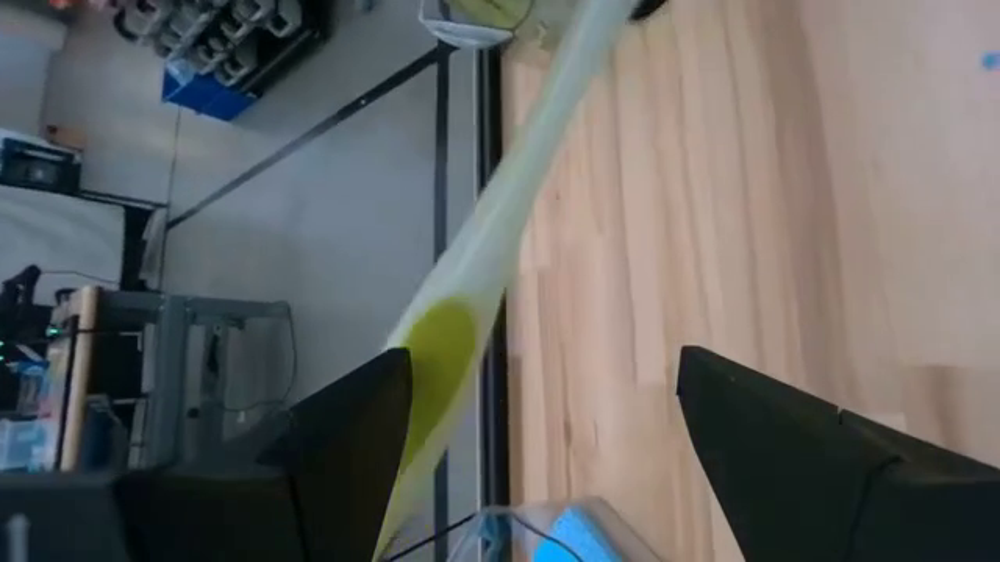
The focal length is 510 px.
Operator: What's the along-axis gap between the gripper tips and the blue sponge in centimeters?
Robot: approx. 20.2 centimetres
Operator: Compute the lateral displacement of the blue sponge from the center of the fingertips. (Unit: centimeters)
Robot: right by 4.3 centimetres
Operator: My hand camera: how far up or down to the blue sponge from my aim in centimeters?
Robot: down by 25.1 centimetres
